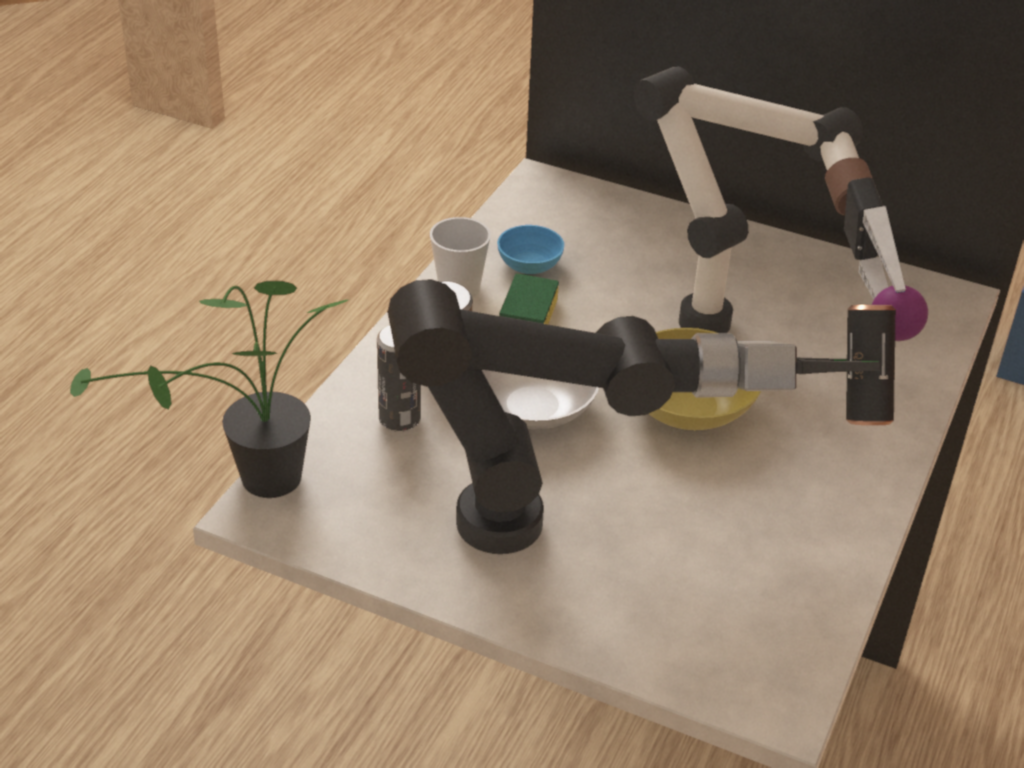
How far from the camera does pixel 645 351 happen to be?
66.83 inches

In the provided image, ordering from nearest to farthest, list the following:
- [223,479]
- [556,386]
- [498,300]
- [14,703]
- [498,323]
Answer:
[498,323]
[556,386]
[498,300]
[14,703]
[223,479]

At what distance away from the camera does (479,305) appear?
2.15 m

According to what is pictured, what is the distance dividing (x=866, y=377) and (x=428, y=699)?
1.23 metres

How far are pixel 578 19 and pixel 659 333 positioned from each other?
21.78 inches

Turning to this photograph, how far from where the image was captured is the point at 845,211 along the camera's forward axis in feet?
6.42

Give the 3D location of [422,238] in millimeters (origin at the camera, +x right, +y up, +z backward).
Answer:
(-216, 351, -3771)

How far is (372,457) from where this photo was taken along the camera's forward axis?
6.253 feet

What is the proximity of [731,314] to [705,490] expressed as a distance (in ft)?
1.05

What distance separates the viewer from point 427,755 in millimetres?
2607

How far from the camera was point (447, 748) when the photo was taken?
2.62 meters

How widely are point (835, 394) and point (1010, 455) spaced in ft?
4.47

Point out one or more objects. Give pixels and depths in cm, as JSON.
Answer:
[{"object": "bowl", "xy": [530, 248], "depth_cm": 224.7}, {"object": "sponge", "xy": [530, 299], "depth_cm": 211.1}]

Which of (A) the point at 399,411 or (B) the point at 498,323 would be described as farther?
(A) the point at 399,411

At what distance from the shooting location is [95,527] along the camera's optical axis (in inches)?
117.57

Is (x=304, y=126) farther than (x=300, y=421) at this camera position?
Yes

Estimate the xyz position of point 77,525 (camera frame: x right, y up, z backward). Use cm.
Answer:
(-83.0, -27.0, -298.9)

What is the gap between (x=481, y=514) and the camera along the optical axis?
1.78m
